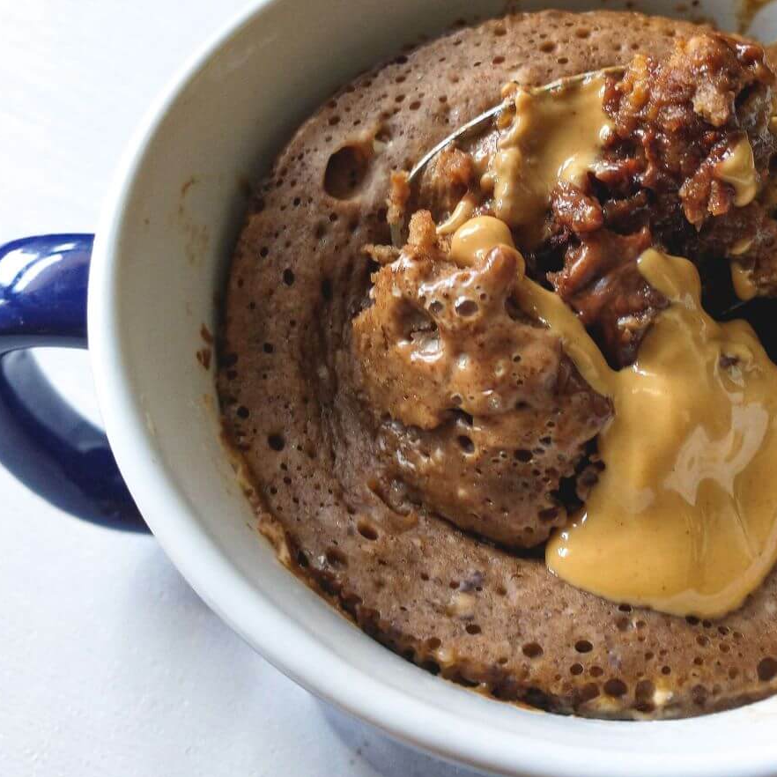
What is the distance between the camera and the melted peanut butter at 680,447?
roughly 8.1 inches
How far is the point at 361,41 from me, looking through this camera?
roughly 9.6 inches
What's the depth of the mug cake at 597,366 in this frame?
roughly 8.2 inches
